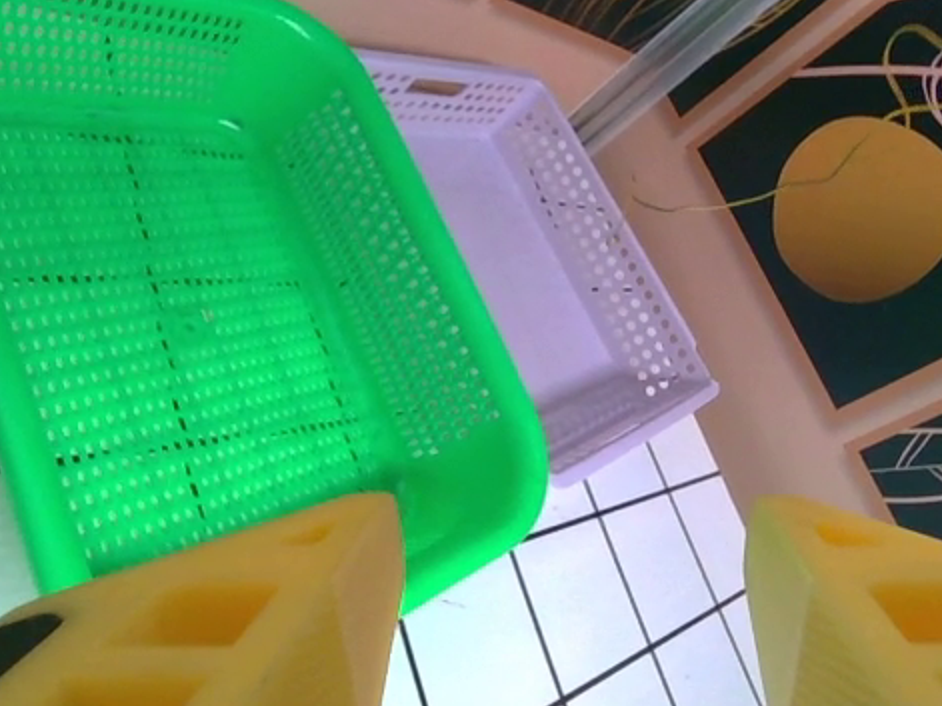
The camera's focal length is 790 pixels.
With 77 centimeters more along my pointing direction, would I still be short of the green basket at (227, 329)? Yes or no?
No.
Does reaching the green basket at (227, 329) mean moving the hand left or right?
left
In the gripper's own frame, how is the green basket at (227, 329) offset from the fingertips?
Left by 20.2 centimeters, down by 18.1 centimeters and forward by 32.6 centimeters.
